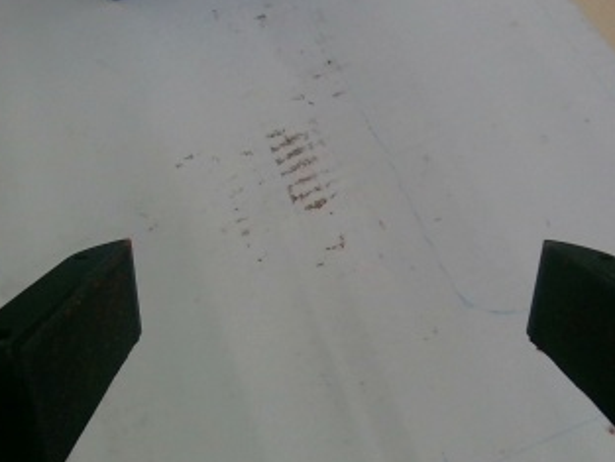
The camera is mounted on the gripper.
**Question:** From the camera, how far is the sheet located at (173,85), in centimetres? Round it.
**Answer:** ~35 cm.

**Question:** What's the difference between how far the spot at (527,380) is and how far the spot at (57,333) is from the camera, in centimetres? Round it.
**Answer:** ~21 cm.

**Question:** which is nearer, the spot at (105,360) or the spot at (395,305)
**Answer:** The spot at (105,360).

**Question:** How much further from the lens than the spot at (366,388) is the spot at (2,225), in centimetres? Round it.
**Answer:** ~4 cm.

**Question:** depth of the spot at (480,313)
Answer in centimetres. Round it.
**Answer:** ~28 cm.

